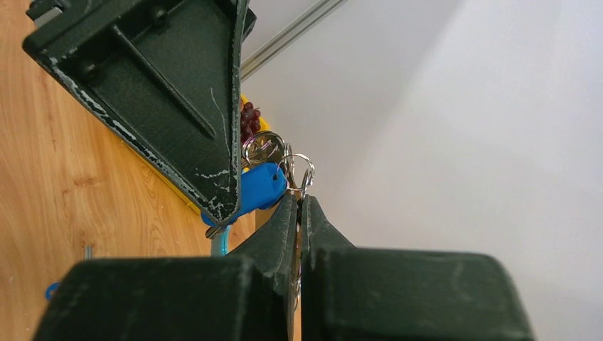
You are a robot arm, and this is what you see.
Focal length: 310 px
estimated depth of the spot at [389, 125] (millimetres) ... 685
distance between the spot at [389, 125] and the spot at [350, 91] (millimetres) ... 130
the spot at [350, 91]-the spot at [253, 184] closer to camera ... spot at [253, 184]
d(the spot at [580, 62], the spot at [481, 167]) (millimetres) ... 247
further back: the spot at [360, 133] or the spot at [481, 167] ... spot at [360, 133]
the spot at [502, 33] distance from lens (millimetres) ... 605
camera depth of the spot at [580, 62] (millimetres) ... 548
